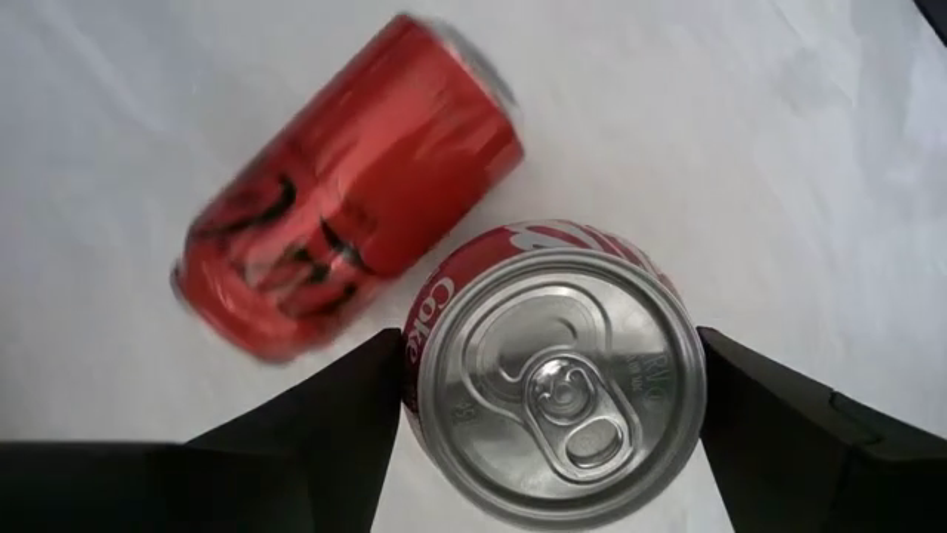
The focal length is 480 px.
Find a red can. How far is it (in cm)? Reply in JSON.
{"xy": [395, 148], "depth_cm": 13.9}
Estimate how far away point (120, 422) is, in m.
0.21
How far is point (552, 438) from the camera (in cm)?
9.0
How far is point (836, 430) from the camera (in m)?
0.06
